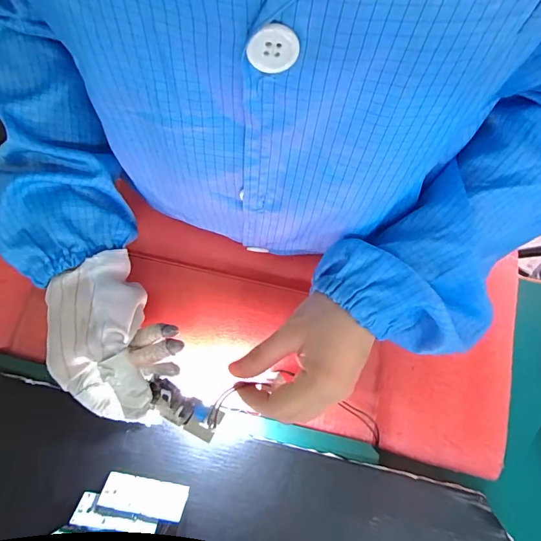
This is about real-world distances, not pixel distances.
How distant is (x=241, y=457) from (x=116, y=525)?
4.16 inches

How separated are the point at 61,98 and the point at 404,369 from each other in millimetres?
352

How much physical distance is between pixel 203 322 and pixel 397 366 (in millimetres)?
179

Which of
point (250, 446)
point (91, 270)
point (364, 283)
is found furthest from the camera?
point (250, 446)

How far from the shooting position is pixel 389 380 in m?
0.352

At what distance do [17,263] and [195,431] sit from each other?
17.5 cm

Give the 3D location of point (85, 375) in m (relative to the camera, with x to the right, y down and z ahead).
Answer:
(-0.134, 0.075, 0.288)

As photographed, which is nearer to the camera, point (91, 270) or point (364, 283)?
point (364, 283)

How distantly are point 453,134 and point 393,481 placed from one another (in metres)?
0.263

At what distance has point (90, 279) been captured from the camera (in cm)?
28.1

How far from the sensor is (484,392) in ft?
1.114

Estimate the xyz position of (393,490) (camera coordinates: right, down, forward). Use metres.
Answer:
(0.097, 0.175, 0.317)

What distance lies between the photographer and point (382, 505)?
315 mm

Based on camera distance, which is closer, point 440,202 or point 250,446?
point 440,202

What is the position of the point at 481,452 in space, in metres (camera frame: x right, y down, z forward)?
(0.173, 0.149, 0.329)

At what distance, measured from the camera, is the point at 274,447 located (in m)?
0.330

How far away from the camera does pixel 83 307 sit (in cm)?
27.7

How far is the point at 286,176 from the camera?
0.762 feet

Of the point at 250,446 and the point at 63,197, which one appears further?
the point at 250,446

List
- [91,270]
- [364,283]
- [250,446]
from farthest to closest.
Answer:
[250,446]
[91,270]
[364,283]

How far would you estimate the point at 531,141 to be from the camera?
0.254 m

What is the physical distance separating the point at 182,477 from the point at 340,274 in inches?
8.38

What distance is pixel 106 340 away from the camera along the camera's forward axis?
274 millimetres
